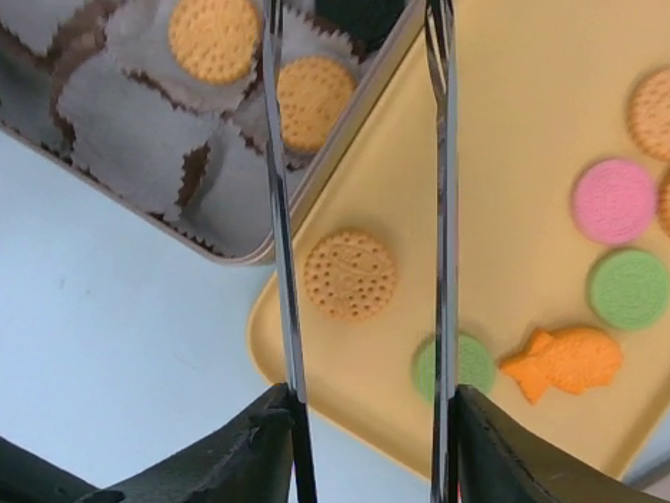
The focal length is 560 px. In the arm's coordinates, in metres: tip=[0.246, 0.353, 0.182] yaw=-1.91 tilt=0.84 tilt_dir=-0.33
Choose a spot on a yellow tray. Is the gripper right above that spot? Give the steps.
Yellow tray: at (553, 57)
Spot straight below the gripper: (380, 349)
Offset right in the image ≈ 0.092 m
Offset up in the image ≈ 0.153 m
Image right, in the arm's axes = (cos(yaw), sin(yaw)) = (cos(-1.91), sin(-1.91)) = (-0.333, -0.943)
Image up, in the arm's axes = (-sin(yaw), cos(yaw)) = (0.943, -0.333)
Move = offset right * image right + offset up * image up = 0.092 * (-0.333, -0.943) + 0.153 * (0.943, -0.333) = (0.114, -0.138) m
Target = tip + move = (0.246, 0.353) + (0.114, -0.138) = (0.360, 0.215) m
Length of the move = sqrt(0.114^2 + (-0.138)^2) = 0.179 m
Lined up (within 0.02 m)? 0.179 >= 0.02, so no
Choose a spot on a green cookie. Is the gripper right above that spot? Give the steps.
Green cookie: at (475, 360)
Spot straight below the gripper: (380, 349)
Offset right in the image ≈ 0.051 m
Offset up in the image ≈ -0.006 m
Image right, in the arm's axes = (cos(yaw), sin(yaw)) = (cos(-1.91), sin(-1.91)) = (-0.333, -0.943)
Image up, in the arm's axes = (-sin(yaw), cos(yaw)) = (0.943, -0.333)
Move = offset right * image right + offset up * image up = 0.051 * (-0.333, -0.943) + (-0.006) * (0.943, -0.333) = (-0.023, -0.046) m
Target = tip + move = (0.246, 0.353) + (-0.023, -0.046) = (0.223, 0.307) m
Length of the move = sqrt((-0.023)^2 + (-0.046)^2) = 0.051 m
Lined up (within 0.02 m)? 0.051 >= 0.02, so no
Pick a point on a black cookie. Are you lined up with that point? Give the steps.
Black cookie: at (366, 13)
Spot straight below the gripper: (380, 349)
Offset right in the image ≈ -0.005 m
Offset up in the image ≈ 0.169 m
Image right, in the arm's axes = (cos(yaw), sin(yaw)) = (cos(-1.91), sin(-1.91)) = (-0.333, -0.943)
Image up, in the arm's axes = (-sin(yaw), cos(yaw)) = (0.943, -0.333)
Move = offset right * image right + offset up * image up = -0.005 * (-0.333, -0.943) + 0.169 * (0.943, -0.333) = (0.161, -0.052) m
Target = tip + move = (0.246, 0.353) + (0.161, -0.052) = (0.407, 0.301) m
Length of the move = sqrt(0.161^2 + (-0.052)^2) = 0.169 m
Lined up (within 0.02 m)? 0.169 >= 0.02, so no
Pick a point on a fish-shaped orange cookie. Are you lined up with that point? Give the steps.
Fish-shaped orange cookie: at (579, 357)
Spot straight below the gripper: (380, 349)
Offset right in the image ≈ 0.104 m
Offset up in the image ≈ -0.005 m
Image right, in the arm's axes = (cos(yaw), sin(yaw)) = (cos(-1.91), sin(-1.91)) = (-0.333, -0.943)
Image up, in the arm's axes = (-sin(yaw), cos(yaw)) = (0.943, -0.333)
Move = offset right * image right + offset up * image up = 0.104 * (-0.333, -0.943) + (-0.005) * (0.943, -0.333) = (-0.039, -0.096) m
Target = tip + move = (0.246, 0.353) + (-0.039, -0.096) = (0.207, 0.257) m
Length of the move = sqrt((-0.039)^2 + (-0.096)^2) = 0.104 m
Lined up (within 0.02 m)? 0.104 >= 0.02, so no
